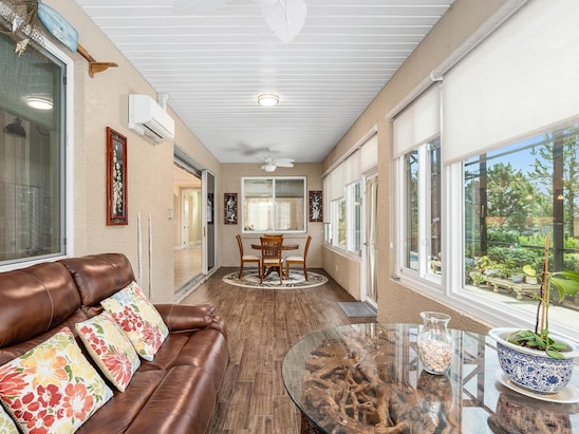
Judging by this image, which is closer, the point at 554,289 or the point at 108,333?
the point at 108,333

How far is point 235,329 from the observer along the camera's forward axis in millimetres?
3252

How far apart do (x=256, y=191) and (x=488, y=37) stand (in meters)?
6.27

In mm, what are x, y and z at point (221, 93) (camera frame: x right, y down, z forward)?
(-804, -1438, 3359)

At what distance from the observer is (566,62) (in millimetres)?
1373

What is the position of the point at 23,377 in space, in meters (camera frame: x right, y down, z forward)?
(-0.92, 0.56, 0.96)

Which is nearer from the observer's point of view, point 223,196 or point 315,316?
point 315,316

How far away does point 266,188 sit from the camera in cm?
773

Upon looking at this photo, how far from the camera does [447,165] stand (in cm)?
225

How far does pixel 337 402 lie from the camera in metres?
0.97

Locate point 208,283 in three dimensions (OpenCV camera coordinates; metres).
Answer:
(-1.58, 1.29, 5.56)

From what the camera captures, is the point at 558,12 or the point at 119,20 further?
the point at 119,20

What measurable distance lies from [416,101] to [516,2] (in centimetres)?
113

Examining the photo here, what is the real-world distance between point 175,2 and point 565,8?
1.85 m

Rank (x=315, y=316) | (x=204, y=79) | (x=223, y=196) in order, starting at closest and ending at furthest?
(x=204, y=79) → (x=315, y=316) → (x=223, y=196)

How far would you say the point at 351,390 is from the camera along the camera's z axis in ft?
3.41

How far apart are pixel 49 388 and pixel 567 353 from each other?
1750mm

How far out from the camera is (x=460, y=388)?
3.49 feet

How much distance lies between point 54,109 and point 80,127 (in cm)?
17

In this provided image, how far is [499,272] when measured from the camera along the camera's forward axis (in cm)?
192

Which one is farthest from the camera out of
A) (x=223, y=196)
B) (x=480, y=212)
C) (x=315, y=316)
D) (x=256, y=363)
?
(x=223, y=196)

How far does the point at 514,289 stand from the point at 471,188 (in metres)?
0.72

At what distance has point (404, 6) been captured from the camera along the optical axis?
207 centimetres
